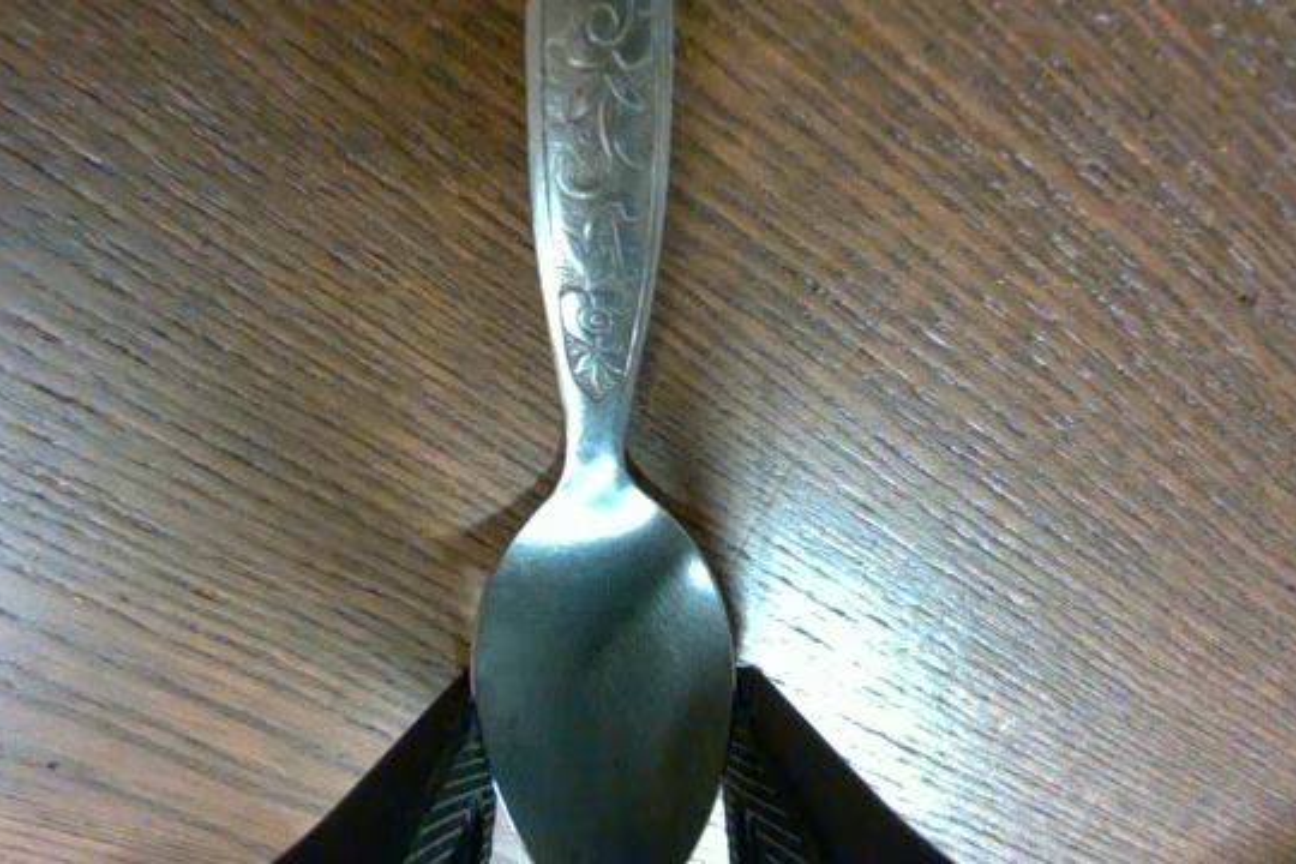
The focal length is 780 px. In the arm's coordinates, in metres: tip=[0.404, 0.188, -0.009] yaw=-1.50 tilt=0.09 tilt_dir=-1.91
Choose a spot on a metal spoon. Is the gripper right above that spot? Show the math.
Metal spoon: at (603, 651)
Going straight down, the gripper lands at: (606, 709)
Gap right in the image ≈ -0.001 m
Gap up in the image ≈ 0.013 m
Image right, in the arm's axes = (cos(yaw), sin(yaw)) = (cos(-1.50), sin(-1.50)) = (0.071, -0.997)
Image up, in the arm's axes = (-sin(yaw), cos(yaw)) = (0.997, 0.071)
Move = gap right × image right + gap up × image up = -0.001 × (0.071, -0.997) + 0.013 × (0.997, 0.071) = (0.013, 0.002) m
Goal = tip + move = (0.404, 0.188) + (0.013, 0.002) = (0.417, 0.190) m
Length of the move = √(0.013² + 0.002²) = 0.013 m
Lined up (within 0.02 m)? 0.013 < 0.02, so yes
